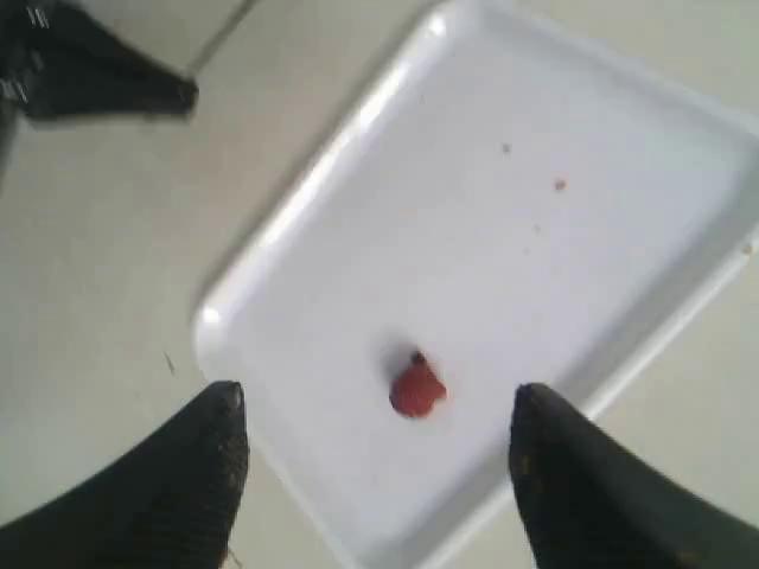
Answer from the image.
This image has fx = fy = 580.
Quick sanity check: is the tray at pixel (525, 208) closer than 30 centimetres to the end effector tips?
Yes.

